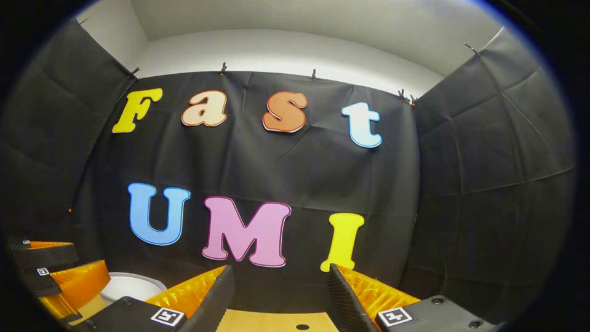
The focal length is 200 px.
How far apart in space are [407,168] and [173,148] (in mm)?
902

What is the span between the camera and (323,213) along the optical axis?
0.63m

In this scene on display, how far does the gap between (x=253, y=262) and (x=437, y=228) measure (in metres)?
0.65

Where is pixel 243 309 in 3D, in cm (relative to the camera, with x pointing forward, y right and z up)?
(56.0, -18.1, -60.4)

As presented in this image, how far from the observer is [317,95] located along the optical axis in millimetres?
762

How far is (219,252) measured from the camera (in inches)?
23.20

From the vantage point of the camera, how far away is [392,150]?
0.71 metres

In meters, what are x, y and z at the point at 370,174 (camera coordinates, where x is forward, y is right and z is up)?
(0.678, 0.263, -0.025)

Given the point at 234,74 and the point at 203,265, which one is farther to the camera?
the point at 234,74

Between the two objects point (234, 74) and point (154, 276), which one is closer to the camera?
point (154, 276)

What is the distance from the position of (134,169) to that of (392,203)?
1.03 metres

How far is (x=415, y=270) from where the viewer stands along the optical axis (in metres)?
0.55

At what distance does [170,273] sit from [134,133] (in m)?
0.72

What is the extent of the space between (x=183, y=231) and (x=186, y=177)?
0.22m

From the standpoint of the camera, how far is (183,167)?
2.216 feet

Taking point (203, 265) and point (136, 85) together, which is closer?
point (203, 265)

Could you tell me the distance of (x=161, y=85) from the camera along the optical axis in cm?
81.5

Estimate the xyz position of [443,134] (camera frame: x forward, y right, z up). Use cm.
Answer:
(59.7, 54.6, 15.8)

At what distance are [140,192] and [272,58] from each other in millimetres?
1142

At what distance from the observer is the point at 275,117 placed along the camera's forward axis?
718 millimetres

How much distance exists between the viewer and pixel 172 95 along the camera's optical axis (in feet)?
2.57
